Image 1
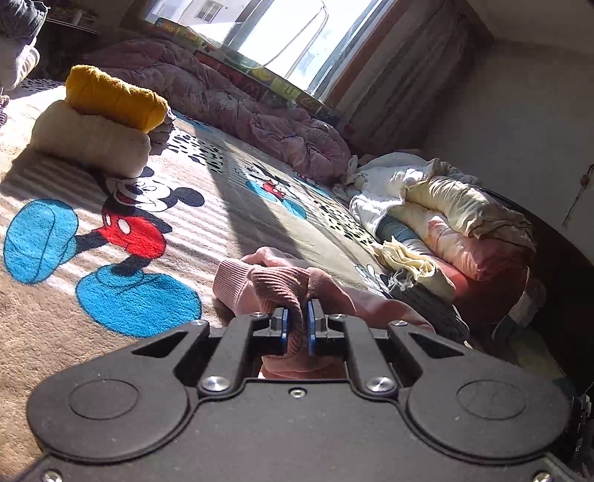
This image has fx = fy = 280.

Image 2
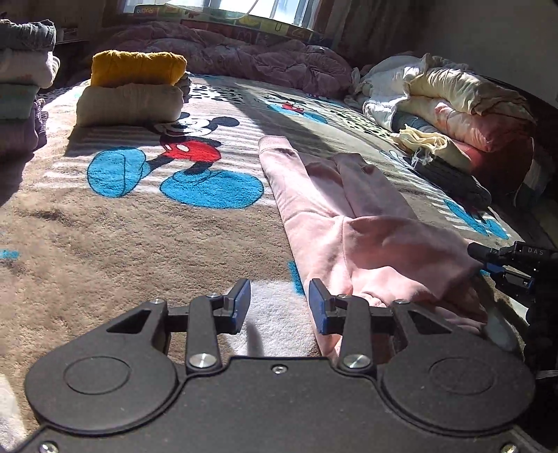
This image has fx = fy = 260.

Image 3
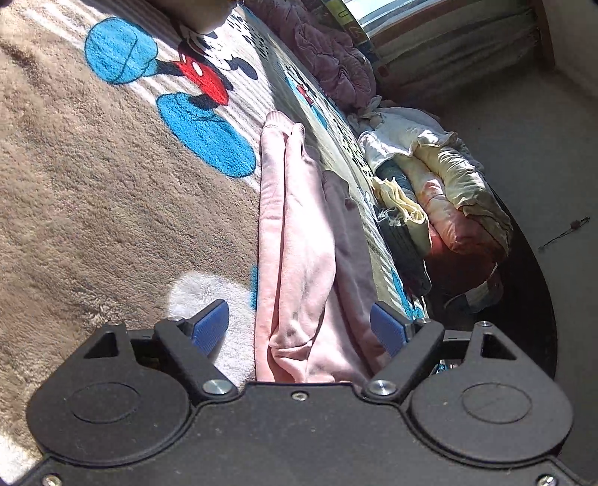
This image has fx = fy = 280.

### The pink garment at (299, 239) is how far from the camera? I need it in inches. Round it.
It's about 9 inches away.

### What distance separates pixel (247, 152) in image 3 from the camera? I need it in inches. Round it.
The camera is 10 inches from pixel (247, 152) in image 3.

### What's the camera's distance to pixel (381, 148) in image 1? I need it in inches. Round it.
72 inches or so.

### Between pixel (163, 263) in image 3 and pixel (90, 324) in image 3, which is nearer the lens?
Pixel (90, 324) in image 3 is nearer the lens.

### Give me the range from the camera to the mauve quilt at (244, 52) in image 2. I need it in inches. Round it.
I'd say 48 inches.

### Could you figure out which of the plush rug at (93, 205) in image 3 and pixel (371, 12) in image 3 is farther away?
Pixel (371, 12) in image 3, it's more distant.

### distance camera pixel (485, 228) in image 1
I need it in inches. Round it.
About 29 inches from the camera.

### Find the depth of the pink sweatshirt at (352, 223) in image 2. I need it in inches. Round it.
9 inches, roughly.

